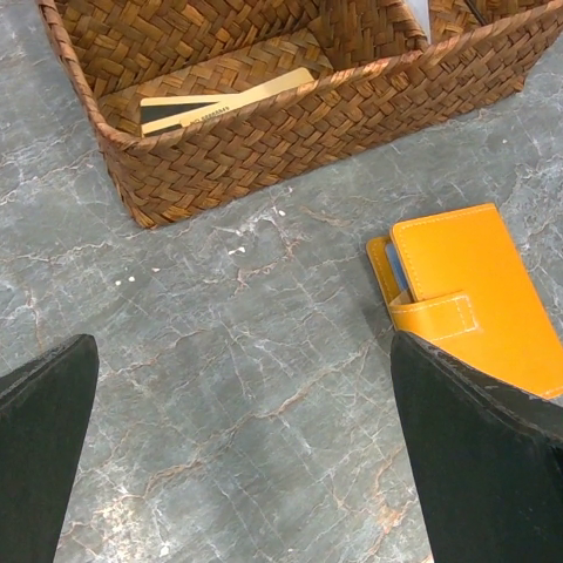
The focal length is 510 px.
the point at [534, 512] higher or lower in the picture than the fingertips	lower
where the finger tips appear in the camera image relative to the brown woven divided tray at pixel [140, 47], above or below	below
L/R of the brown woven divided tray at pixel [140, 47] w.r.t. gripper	left
